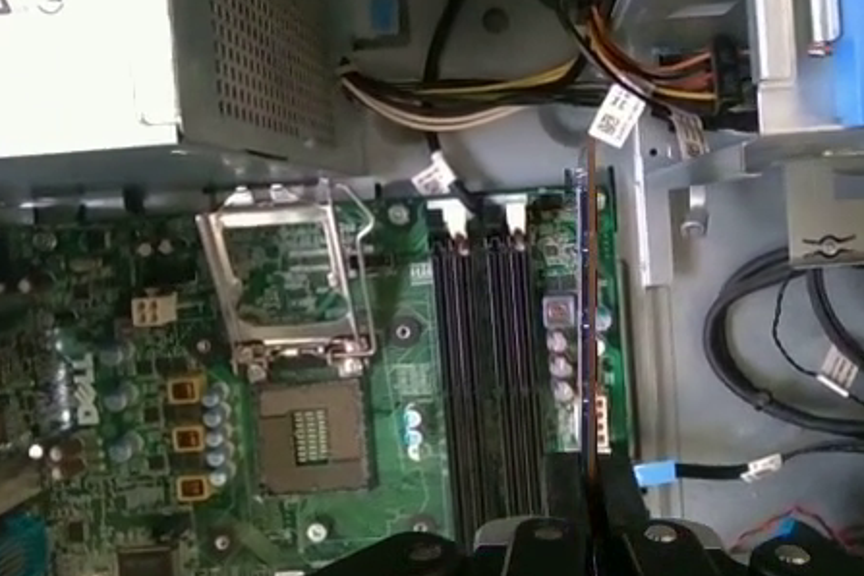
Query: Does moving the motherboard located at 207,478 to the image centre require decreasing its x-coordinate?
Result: no
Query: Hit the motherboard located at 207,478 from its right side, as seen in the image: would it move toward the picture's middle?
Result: no
